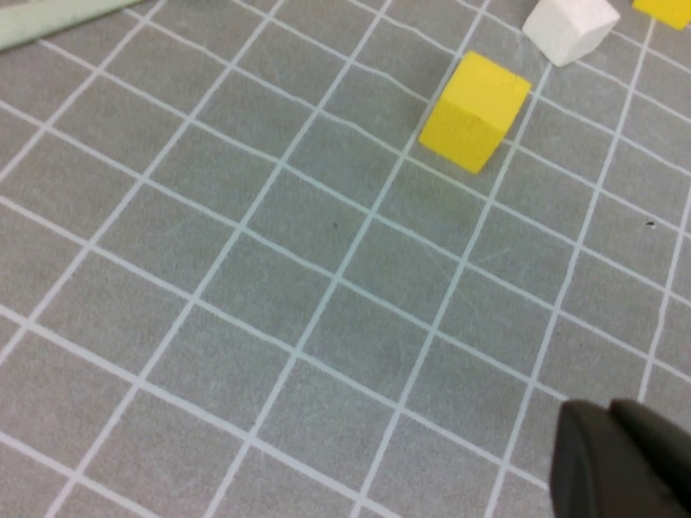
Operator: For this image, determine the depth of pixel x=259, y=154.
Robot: The depth is 31.1 cm.
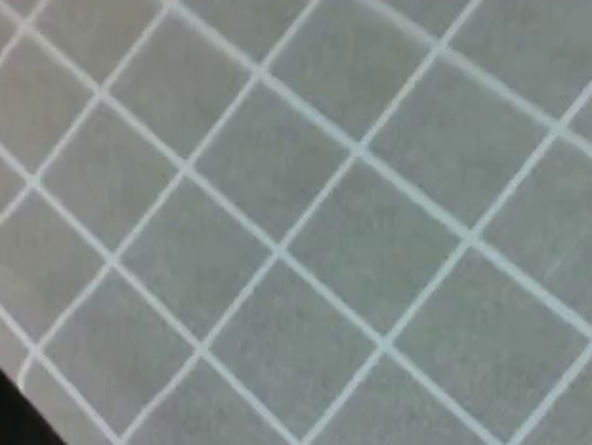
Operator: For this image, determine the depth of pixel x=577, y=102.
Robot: The depth is 32.3 cm.
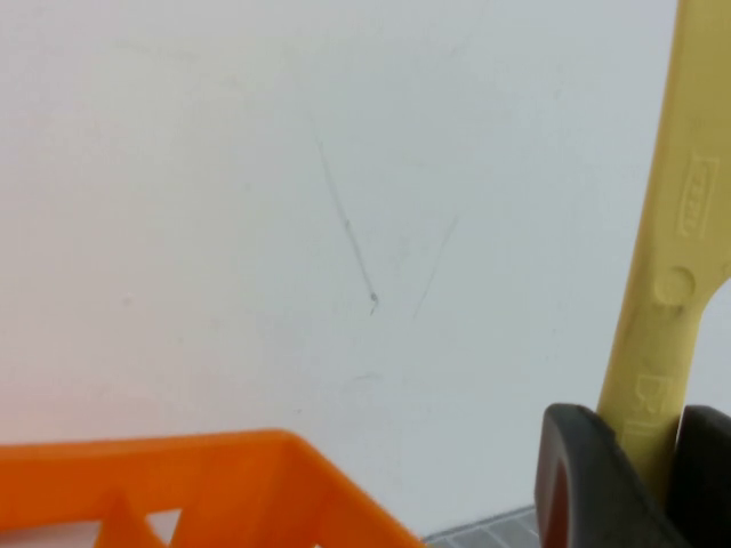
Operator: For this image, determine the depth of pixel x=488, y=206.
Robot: The depth is 39.4 cm.
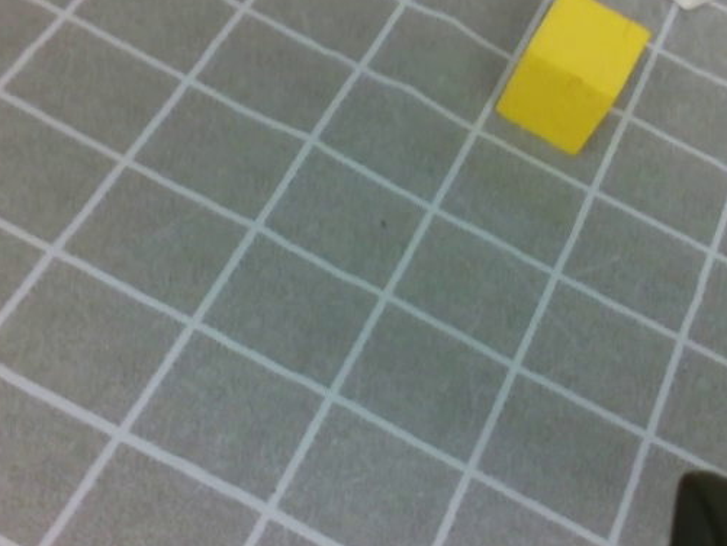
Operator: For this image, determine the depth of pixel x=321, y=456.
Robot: The depth is 26.6 cm.
